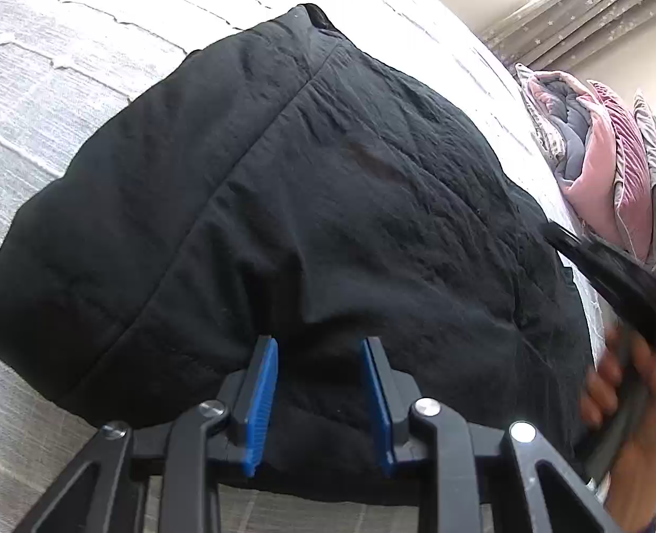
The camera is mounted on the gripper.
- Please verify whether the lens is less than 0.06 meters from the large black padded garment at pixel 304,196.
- No
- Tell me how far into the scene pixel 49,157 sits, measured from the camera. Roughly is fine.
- Approx. 0.11 meters
